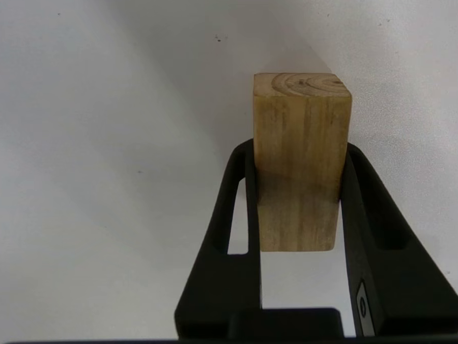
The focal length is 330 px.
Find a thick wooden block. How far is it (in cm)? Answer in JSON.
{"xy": [303, 101], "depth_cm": 9.3}
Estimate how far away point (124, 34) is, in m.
0.110
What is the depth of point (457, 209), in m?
0.154
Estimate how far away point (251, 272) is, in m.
0.072
